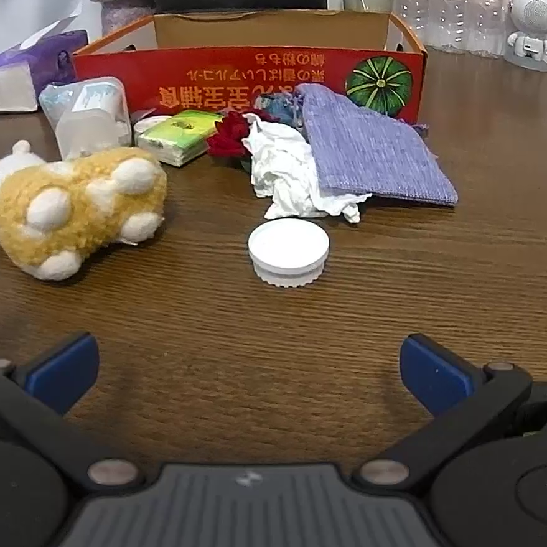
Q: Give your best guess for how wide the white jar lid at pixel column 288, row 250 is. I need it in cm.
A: 4.0 cm.
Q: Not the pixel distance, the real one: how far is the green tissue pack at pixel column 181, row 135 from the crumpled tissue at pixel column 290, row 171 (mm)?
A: 105 mm.
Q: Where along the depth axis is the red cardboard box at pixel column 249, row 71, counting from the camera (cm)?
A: 38.2 cm.
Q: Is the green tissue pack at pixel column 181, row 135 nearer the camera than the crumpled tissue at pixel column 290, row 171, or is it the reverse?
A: The crumpled tissue.
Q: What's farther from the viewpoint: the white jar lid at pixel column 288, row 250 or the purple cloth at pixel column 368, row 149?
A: The purple cloth.
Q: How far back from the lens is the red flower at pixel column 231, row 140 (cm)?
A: 32.0 cm.
